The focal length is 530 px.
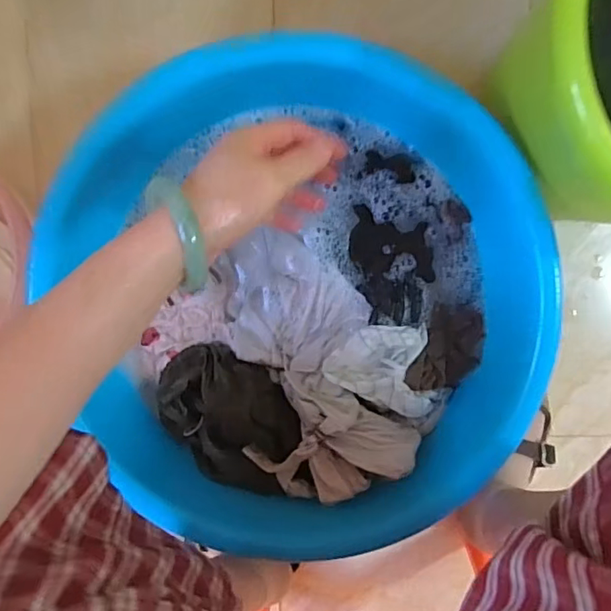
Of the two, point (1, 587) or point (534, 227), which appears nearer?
point (1, 587)

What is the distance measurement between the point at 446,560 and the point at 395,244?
1.402 ft

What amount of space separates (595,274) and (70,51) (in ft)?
2.321

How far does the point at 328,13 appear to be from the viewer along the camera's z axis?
2.087 ft

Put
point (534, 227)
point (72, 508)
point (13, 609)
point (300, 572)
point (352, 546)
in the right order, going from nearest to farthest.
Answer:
point (13, 609), point (72, 508), point (534, 227), point (352, 546), point (300, 572)

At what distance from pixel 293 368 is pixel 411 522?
198mm

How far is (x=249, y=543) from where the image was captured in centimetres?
53.6

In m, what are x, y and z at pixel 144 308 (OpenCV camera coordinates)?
(-0.086, 0.002, 0.279)

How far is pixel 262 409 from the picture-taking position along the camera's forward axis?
1.813 feet

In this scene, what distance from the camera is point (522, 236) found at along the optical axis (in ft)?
1.637

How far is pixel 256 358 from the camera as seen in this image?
581 millimetres

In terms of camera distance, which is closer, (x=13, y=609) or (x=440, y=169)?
(x=13, y=609)

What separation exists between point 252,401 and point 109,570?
0.769ft

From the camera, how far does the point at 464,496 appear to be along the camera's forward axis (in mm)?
520

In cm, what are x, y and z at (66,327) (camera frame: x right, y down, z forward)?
(-11.2, 1.0, 24.5)

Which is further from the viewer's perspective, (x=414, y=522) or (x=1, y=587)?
(x=414, y=522)

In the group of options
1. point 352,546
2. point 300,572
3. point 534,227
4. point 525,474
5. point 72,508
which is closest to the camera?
point 72,508

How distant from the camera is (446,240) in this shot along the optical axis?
1.893 feet

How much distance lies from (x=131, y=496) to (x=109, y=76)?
506mm

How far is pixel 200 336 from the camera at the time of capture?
0.596m

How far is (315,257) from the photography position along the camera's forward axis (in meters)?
0.584

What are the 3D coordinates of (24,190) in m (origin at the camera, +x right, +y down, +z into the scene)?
(-0.357, -0.146, 0.669)

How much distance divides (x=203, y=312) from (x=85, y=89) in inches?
12.95
